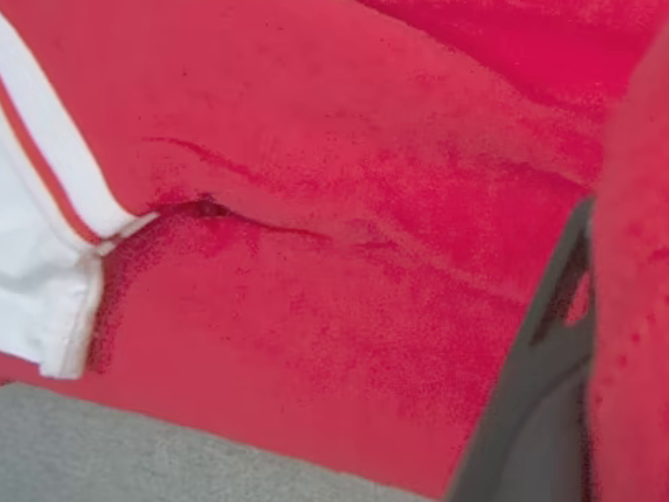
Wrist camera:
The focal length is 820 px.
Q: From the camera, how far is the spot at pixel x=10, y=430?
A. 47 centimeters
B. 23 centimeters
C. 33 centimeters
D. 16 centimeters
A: C. 33 centimeters
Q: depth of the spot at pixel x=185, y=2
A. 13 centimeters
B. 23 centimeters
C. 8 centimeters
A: B. 23 centimeters
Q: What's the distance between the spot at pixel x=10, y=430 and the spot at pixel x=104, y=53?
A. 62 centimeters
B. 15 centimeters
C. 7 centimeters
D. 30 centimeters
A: B. 15 centimeters
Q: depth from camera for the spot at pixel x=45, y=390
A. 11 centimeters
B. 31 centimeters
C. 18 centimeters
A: B. 31 centimeters
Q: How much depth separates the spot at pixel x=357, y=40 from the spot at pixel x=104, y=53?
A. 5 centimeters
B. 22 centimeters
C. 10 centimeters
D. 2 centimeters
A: A. 5 centimeters
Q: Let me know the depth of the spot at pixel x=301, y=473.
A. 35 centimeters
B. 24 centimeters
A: B. 24 centimeters
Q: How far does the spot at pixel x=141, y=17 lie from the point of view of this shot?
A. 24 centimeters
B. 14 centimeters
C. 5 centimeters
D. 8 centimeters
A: A. 24 centimeters
